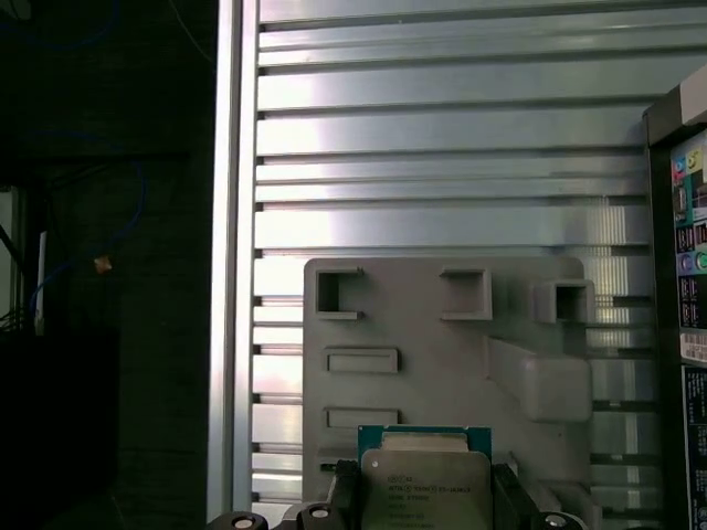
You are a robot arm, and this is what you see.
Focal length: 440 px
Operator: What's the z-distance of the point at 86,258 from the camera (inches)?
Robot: 48.1
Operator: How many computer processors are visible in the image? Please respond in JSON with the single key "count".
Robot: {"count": 1}
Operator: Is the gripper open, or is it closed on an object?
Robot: Closed on an object.
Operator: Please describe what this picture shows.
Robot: A gripper at the bottom of the view holds a computer processor over a grey fixture resting on a ridged metal surface, with a dark area to the left and part of a labelled box or panel to the right.
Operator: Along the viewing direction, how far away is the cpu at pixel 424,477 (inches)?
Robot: 5.7
